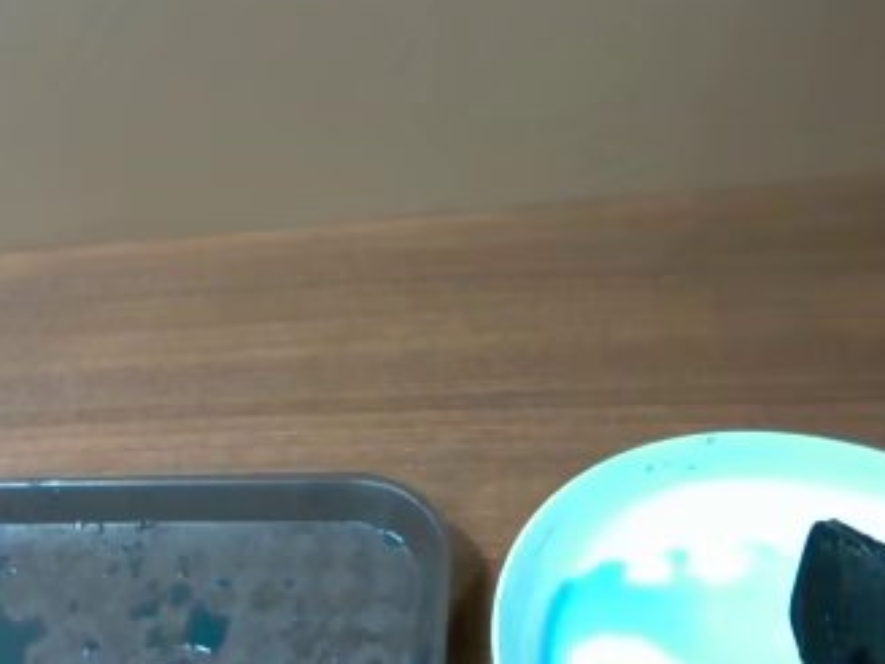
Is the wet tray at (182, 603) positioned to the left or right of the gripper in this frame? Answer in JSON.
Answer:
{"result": "left"}
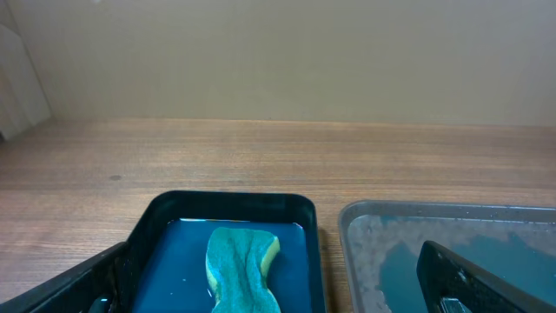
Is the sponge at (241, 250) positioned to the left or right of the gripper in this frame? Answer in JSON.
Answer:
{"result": "left"}
